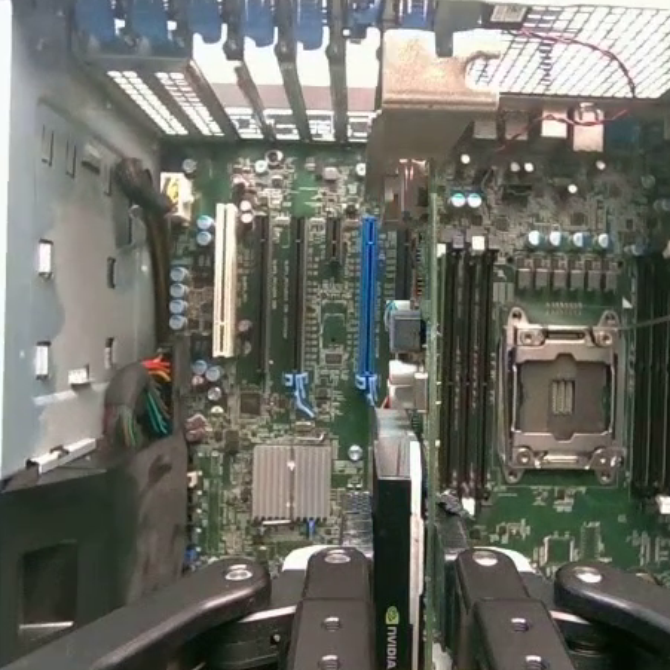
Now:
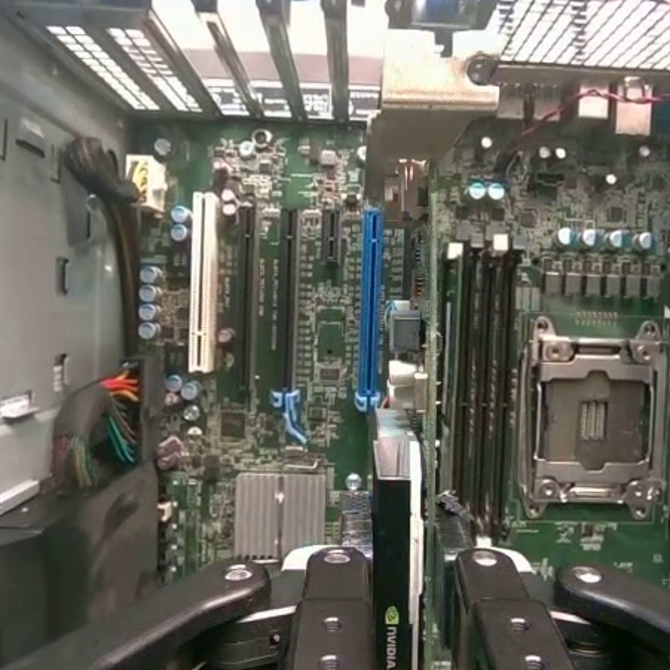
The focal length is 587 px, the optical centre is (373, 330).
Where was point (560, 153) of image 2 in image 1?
[529, 167]
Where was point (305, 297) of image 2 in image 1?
[311, 293]
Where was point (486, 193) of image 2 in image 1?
[466, 202]
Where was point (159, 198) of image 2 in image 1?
[187, 209]
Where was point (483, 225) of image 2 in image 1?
[464, 229]
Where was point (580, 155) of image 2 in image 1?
[546, 168]
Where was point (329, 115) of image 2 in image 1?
[331, 137]
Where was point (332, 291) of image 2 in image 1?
[334, 287]
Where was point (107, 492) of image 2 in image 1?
[149, 450]
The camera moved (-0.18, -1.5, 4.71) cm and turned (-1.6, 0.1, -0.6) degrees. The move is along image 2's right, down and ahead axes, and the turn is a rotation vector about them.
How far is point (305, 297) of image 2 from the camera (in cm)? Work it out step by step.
Same point in image 1: (311, 293)
Lens distortion: small
Without the rotation = (311, 293) rotated by (1.6, -0.1, 0.6) degrees = (310, 276)
Disparity in y = 276 - 297 = -21 px
Pixels from centre = 276 - 330 = -54 px
Depth = (focal length * move down - pixels from centre * move ahead) / disparity = (587 * (-1.5) - (-54) * 4.71) / (-21) = (-880.5 - (-254.34)) / (-21) = -626.16 / (-21) = 29.8 cm
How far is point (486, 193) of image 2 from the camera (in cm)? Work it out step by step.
Same point in image 1: (466, 202)
Lens distortion: small
Without the rotation = (466, 202) rotated by (1.6, -0.1, 0.6) degrees = (467, 186)
Disparity in x = 467 - 486 = -19 px
Pixels from centre = 467 - 373 = 94 px
Depth = (focal length * move right - pixels from centre * move ahead) / disparity = (587 * (-0.18) - 94 * 4.71) / (-19) = (-105.66 - 442.74) / (-19) = -548.4 / (-19) = 28.9 cm
